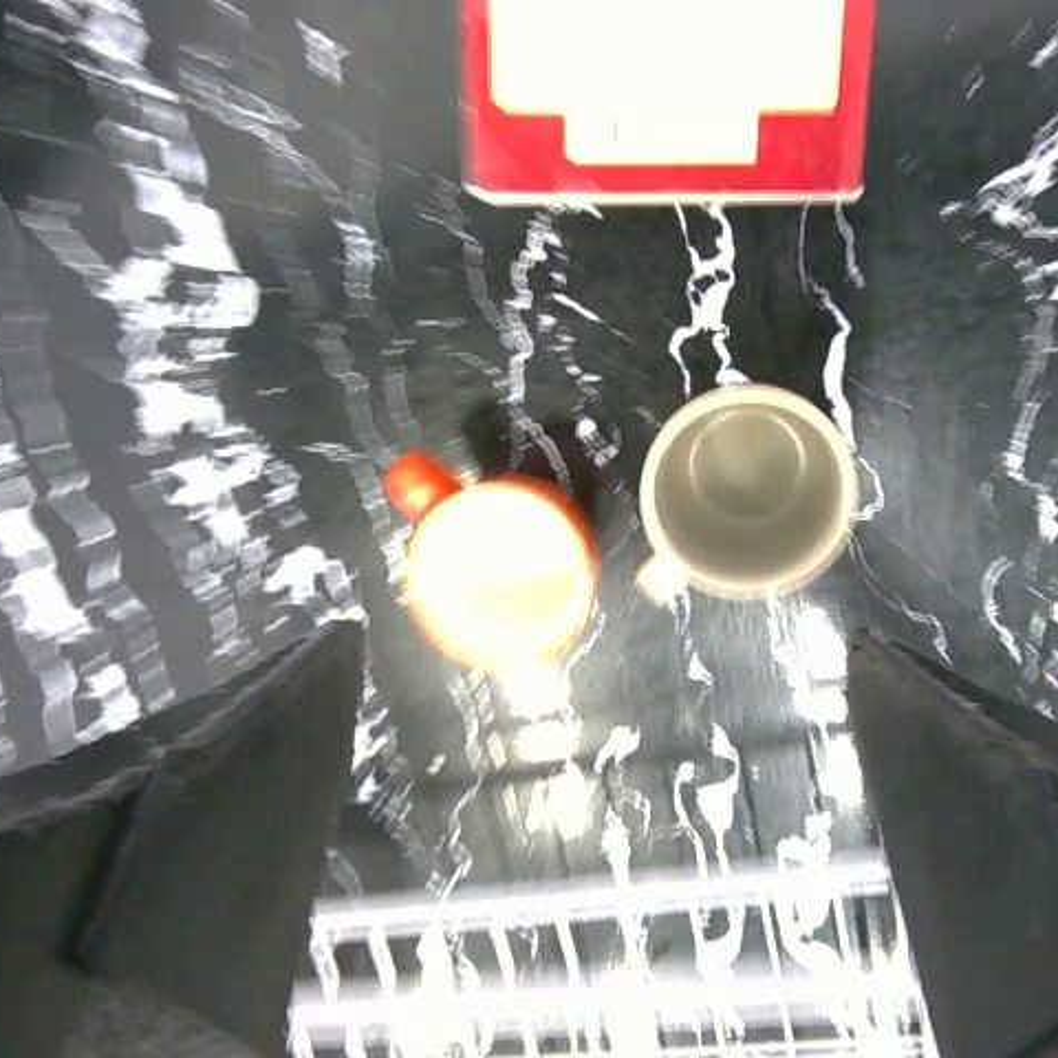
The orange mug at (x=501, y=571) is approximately 63 mm in width.
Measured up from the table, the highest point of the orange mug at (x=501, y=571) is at 56 mm.
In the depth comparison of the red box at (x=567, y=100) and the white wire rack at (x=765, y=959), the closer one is the red box.
